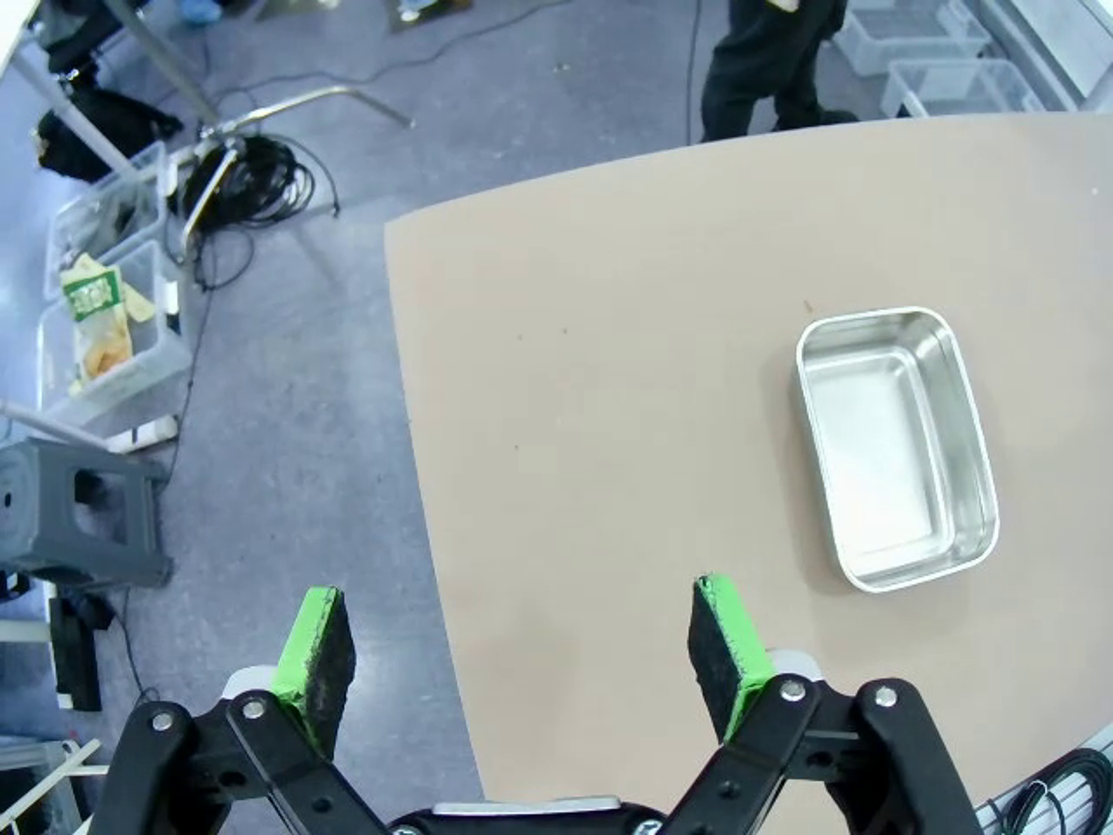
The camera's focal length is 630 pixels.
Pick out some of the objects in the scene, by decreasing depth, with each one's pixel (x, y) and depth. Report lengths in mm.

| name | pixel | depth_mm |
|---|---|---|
| black bag | [131, 124] | 1659 |
| black cable coil | [266, 185] | 1633 |
| clear plastic bin | [113, 216] | 1631 |
| white power strip | [164, 428] | 1555 |
| clear plastic bin | [875, 33] | 1508 |
| clear plastic bin | [164, 345] | 1502 |
| green food package | [93, 291] | 1500 |
| clear plastic bin | [915, 89] | 1463 |
| gray plastic stool | [72, 515] | 1195 |
| silver metal tray | [891, 413] | 429 |

